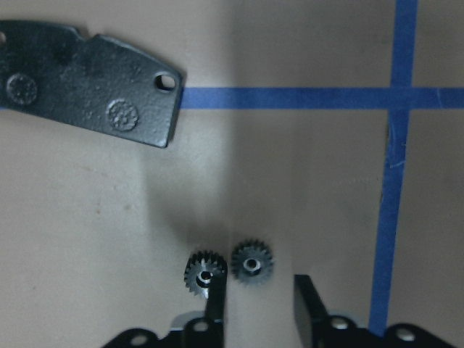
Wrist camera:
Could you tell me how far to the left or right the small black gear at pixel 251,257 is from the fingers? 0.003 m left
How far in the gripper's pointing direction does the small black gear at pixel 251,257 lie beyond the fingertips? About 0.014 m
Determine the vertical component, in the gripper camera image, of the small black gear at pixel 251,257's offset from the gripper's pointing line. 0.014 m up
